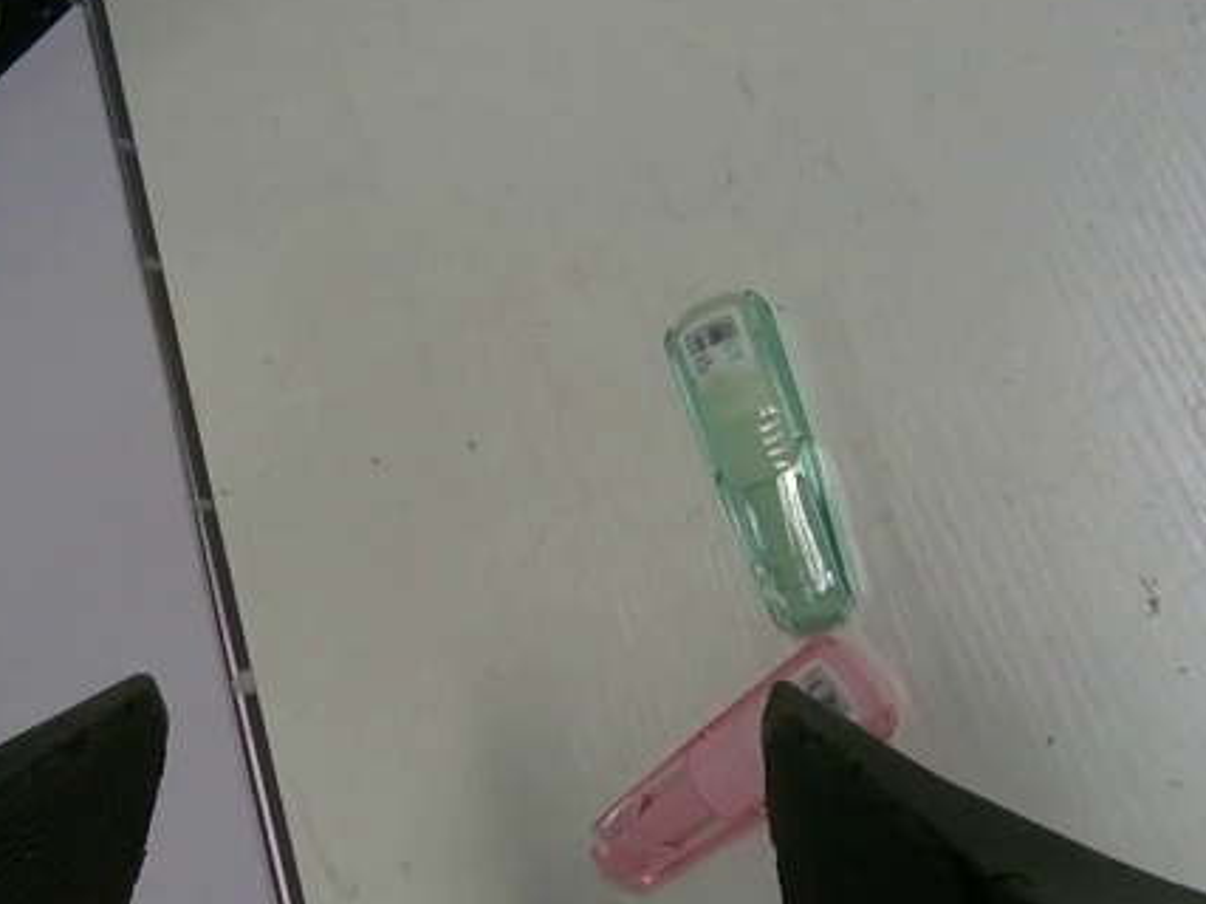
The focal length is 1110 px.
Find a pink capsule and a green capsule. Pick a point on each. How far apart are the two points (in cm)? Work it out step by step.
Pink capsule: pixel (690, 806), depth ~ 26.8 cm
Green capsule: pixel (761, 456), depth ~ 26.5 cm
Gap in the image plane ~ 8.6 cm
Depth gap = 26.8 - 26.5 = 0.3 cm
Straight-line distance = sqrt(gap in the image plane**2 + depth gap**2) = sqrt(8.6**2 + 0.3**2) = 8.6 cm
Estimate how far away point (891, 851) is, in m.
0.100
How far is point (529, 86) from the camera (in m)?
0.320
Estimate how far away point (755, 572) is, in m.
0.266
